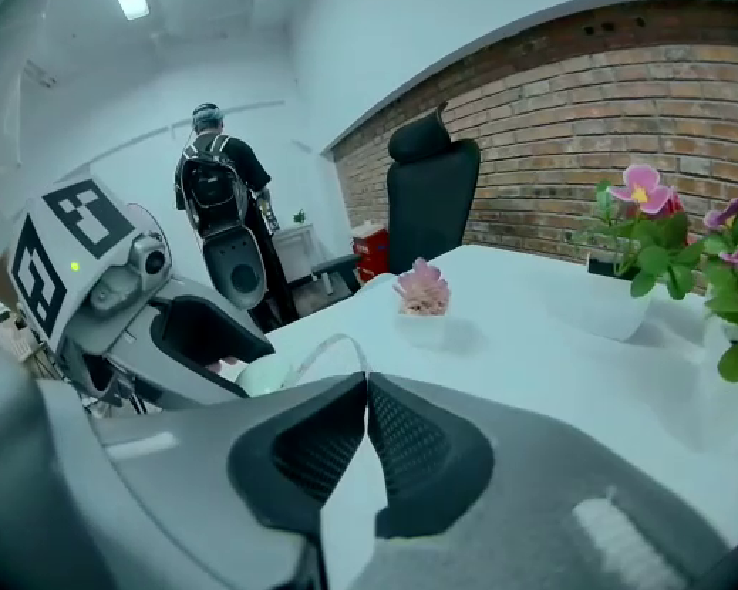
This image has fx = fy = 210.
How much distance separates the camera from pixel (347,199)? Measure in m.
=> Its depth is about 2.17 m.
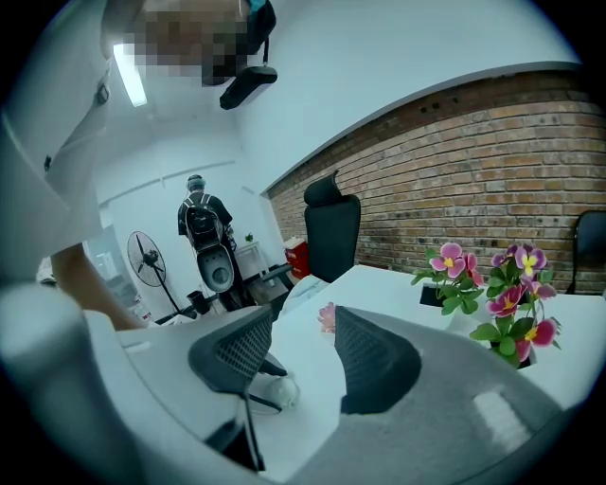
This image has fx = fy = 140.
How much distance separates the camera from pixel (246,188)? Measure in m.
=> Its depth is about 2.26 m.
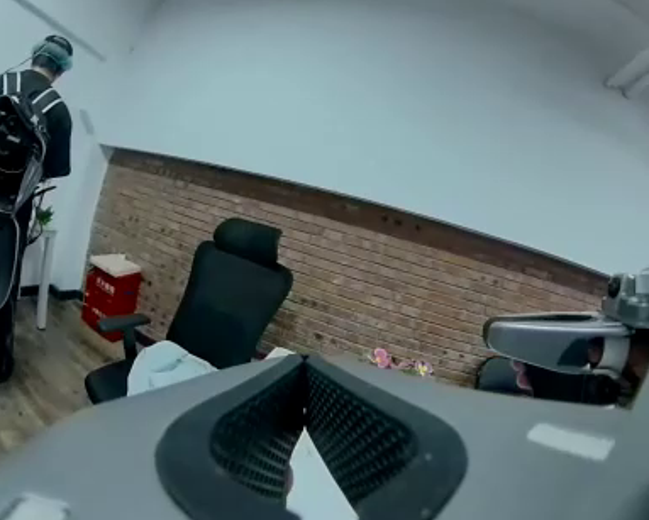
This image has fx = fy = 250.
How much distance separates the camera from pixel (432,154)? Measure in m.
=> Its depth is about 1.22 m.
